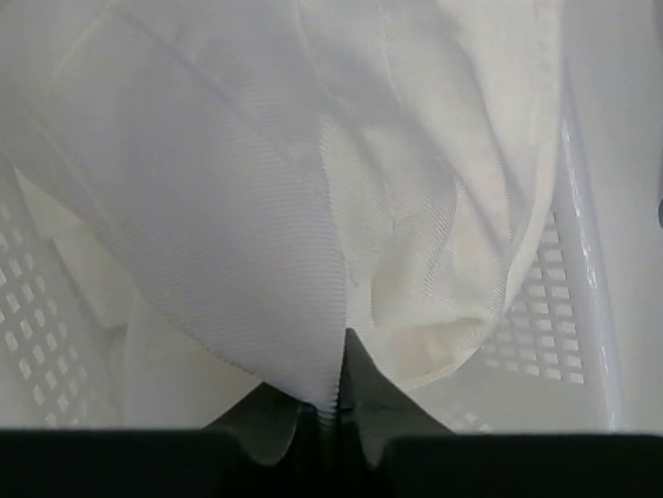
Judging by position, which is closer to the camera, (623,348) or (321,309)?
(321,309)

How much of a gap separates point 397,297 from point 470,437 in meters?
0.13

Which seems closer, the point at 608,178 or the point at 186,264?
the point at 186,264

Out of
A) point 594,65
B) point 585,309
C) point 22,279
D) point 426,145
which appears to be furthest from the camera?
point 594,65

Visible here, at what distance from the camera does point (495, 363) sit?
13.31 inches

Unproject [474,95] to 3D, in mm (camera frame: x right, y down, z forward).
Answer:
(48, -51, 181)

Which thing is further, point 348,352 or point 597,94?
point 597,94

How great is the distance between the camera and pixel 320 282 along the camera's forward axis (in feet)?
0.35

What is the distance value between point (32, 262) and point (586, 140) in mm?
377

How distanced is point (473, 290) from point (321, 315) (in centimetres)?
8.9

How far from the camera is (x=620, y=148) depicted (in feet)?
1.39

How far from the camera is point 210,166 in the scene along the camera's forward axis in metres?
0.12

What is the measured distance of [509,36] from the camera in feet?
0.67

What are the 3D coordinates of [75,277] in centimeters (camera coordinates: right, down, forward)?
(-11.9, 1.4, 25.1)

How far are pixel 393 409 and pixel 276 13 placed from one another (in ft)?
0.34

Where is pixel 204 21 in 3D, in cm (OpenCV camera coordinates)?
(-3.2, -5.6, 13.6)

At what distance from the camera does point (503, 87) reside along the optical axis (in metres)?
0.20

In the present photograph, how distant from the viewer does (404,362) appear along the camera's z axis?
0.604 feet

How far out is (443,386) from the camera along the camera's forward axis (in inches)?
14.03

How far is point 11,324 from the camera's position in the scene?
210mm

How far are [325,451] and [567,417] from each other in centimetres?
25.8

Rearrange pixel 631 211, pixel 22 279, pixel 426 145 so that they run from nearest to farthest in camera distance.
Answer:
pixel 426 145, pixel 22 279, pixel 631 211

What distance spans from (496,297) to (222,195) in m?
0.11
